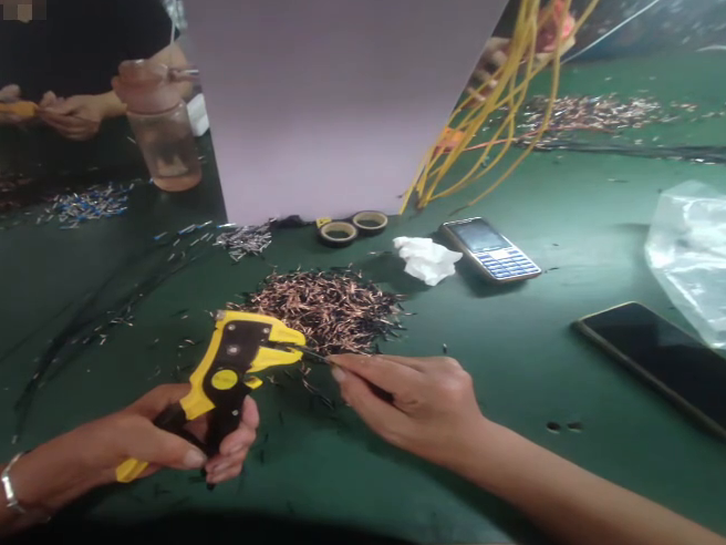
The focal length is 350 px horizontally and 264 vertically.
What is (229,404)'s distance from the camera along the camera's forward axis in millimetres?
213

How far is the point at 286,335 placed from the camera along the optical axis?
239 mm

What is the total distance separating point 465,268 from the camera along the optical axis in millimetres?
473

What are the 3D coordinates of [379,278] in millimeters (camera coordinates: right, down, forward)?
(16, 11, 449)

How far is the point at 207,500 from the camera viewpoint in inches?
9.26

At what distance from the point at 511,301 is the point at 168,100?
1.666ft

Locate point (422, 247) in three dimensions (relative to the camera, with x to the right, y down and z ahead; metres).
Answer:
(0.062, -0.035, 0.469)

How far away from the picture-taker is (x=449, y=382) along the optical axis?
0.225m

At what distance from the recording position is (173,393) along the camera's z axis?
0.211 metres

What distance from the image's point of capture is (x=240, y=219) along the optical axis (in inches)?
18.41

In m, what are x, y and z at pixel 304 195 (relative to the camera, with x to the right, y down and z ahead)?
(-0.076, -0.128, 0.471)

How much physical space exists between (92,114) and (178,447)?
0.700 metres

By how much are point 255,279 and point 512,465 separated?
0.320 metres

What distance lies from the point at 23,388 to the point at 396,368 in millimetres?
378

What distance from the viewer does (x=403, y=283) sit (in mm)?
452

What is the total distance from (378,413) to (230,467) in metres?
0.112

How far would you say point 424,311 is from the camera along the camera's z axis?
43.2 cm

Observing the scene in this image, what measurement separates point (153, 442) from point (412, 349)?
0.279 meters

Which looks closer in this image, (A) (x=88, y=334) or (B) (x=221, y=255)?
(A) (x=88, y=334)
